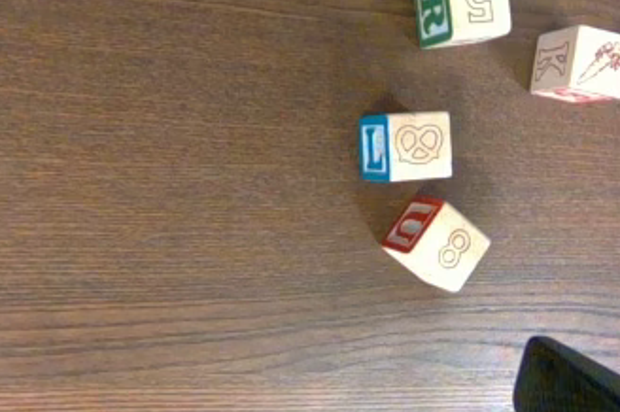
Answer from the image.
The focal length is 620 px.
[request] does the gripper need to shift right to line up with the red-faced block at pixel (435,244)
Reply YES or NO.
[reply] YES.
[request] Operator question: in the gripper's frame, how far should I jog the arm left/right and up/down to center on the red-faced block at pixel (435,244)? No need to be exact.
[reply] Right by 10 cm, down by 8 cm.
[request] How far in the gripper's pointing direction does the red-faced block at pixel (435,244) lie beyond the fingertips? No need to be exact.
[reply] 16 cm.
